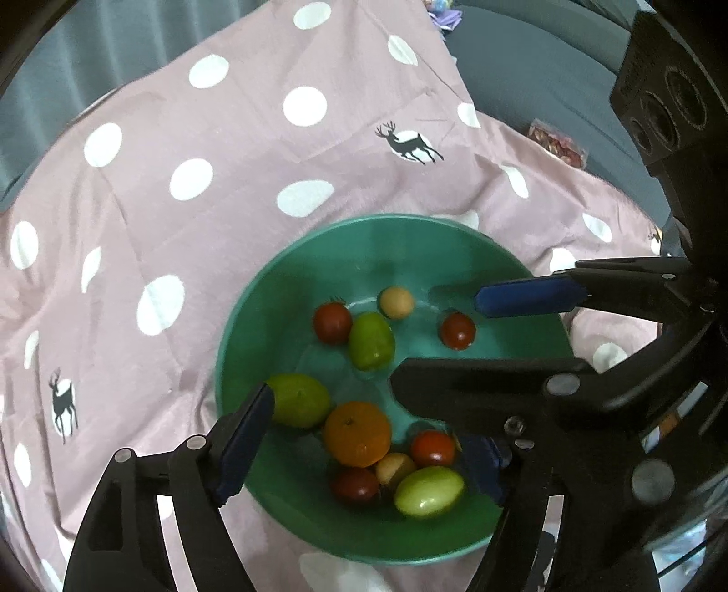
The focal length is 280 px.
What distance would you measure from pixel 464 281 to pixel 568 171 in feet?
1.268

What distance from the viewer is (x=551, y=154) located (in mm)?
349

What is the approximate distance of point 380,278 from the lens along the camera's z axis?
21.8 cm

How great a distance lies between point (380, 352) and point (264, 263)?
14.6 centimetres

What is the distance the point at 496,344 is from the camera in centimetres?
20.0

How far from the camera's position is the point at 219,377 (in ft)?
0.418

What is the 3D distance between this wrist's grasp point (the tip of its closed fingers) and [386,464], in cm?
6.8

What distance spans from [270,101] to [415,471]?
477 mm

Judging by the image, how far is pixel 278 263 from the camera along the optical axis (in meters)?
0.164

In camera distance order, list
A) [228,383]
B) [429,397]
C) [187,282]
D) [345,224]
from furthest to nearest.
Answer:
[187,282] → [345,224] → [228,383] → [429,397]

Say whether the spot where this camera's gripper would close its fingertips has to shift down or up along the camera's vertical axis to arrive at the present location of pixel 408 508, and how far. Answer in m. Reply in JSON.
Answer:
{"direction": "down", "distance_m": 0.072}

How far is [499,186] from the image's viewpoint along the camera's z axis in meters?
0.317

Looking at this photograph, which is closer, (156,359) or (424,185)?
(156,359)

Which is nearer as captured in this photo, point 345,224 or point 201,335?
point 345,224

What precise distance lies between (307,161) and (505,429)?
38.4 cm

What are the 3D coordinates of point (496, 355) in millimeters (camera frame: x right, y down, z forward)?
(105, 35, 199)

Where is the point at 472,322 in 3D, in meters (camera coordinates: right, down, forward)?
(0.085, 0.009, 0.204)

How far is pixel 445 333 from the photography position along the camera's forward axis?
204 mm

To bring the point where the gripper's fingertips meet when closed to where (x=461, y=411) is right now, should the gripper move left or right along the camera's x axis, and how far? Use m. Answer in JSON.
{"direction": "right", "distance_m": 0.023}

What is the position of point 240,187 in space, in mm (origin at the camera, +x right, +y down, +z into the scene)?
(-156, -157, 310)

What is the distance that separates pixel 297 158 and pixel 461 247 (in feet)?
0.915

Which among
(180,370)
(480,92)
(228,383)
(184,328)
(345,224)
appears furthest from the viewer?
(480,92)

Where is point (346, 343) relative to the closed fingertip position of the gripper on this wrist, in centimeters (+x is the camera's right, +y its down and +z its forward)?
(-1.1, -1.0, 8.3)

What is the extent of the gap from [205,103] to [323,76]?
0.184m

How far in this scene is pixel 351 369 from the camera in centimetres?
20.5

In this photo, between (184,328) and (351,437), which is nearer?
(351,437)

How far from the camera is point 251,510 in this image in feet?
0.465
